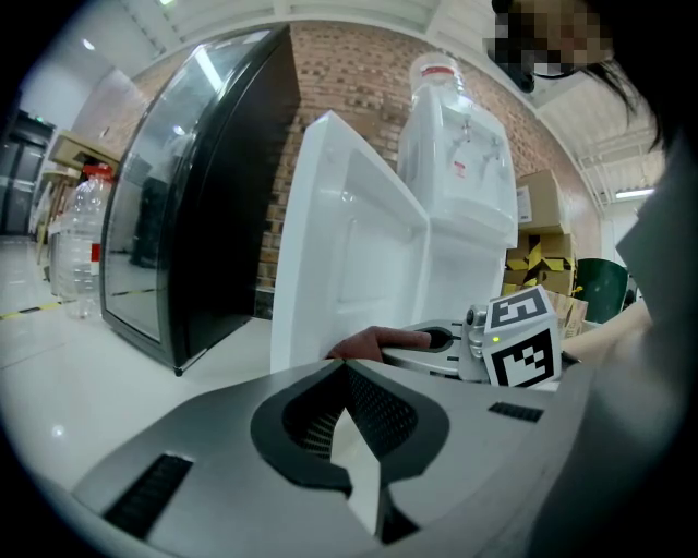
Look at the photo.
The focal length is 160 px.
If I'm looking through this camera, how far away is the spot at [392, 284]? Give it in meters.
0.30 meters
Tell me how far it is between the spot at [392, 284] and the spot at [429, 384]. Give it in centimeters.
24 centimeters
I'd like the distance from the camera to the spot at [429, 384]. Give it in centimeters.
7 centimeters
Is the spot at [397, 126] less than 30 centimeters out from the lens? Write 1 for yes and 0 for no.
0
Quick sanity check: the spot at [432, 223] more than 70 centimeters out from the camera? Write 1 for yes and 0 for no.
0
